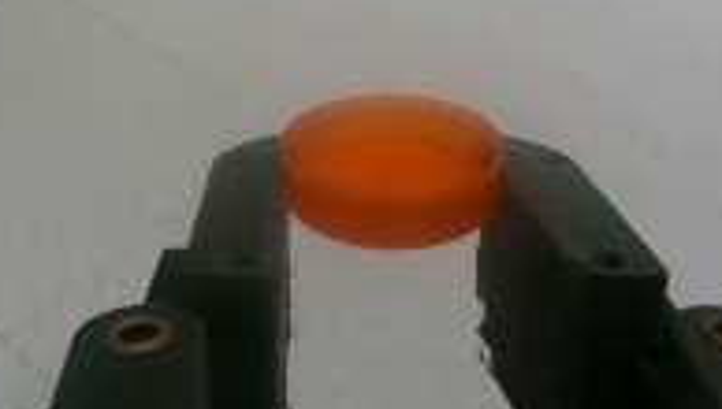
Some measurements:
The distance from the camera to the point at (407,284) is one hundred ninety-one millimetres.
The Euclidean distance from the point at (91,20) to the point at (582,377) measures two hundred twelve millimetres.
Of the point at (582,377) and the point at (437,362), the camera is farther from the point at (437,362).
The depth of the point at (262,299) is seventy-four millimetres.
